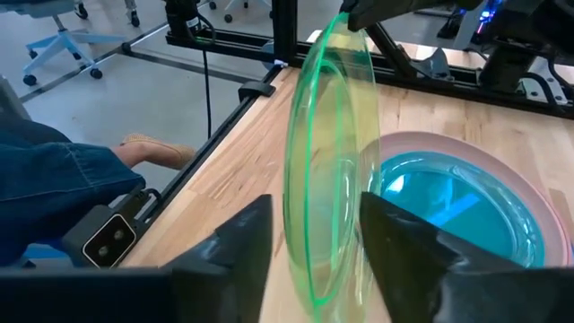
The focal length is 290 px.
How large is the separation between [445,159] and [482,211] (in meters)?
0.068

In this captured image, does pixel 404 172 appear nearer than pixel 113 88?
Yes

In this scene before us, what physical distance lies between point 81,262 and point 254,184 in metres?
0.183

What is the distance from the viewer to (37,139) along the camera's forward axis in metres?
0.695

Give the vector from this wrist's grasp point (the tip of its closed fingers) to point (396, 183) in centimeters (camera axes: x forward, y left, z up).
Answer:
(21.8, -11.3, -0.6)

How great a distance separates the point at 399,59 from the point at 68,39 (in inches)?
94.81

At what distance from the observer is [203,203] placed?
33.7 centimetres

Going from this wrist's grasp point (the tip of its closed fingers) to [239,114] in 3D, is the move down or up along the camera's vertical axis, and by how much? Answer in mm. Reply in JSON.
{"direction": "up", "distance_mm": 91}

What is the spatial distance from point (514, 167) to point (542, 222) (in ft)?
0.378

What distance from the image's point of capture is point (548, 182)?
1.150ft

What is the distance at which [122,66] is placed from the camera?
209.0 centimetres

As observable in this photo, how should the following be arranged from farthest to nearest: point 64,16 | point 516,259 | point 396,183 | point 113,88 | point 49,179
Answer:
point 64,16 → point 113,88 → point 49,179 → point 396,183 → point 516,259

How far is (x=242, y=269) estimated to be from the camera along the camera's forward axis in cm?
7.2

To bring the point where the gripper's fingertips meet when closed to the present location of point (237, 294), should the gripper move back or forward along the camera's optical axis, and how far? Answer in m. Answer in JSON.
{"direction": "back", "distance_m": 0.040}

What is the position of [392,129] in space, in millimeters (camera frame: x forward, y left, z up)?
(425, -154, 46)

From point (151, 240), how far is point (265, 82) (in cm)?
33.0

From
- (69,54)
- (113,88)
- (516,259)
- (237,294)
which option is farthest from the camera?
(69,54)

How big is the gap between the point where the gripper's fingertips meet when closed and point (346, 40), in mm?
86

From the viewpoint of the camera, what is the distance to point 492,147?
1.297 ft

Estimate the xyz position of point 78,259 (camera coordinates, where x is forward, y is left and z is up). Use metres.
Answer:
(0.249, 0.178, -0.084)

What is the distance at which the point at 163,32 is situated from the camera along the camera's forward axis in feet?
8.214

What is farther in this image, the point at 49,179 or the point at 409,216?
the point at 49,179

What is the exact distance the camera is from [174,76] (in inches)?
77.54

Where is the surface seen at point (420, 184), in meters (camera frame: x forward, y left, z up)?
(0.326, -0.149, -0.026)

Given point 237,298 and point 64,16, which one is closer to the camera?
point 237,298

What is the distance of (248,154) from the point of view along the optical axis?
39.3 cm

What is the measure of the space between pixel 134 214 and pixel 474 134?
1.480ft
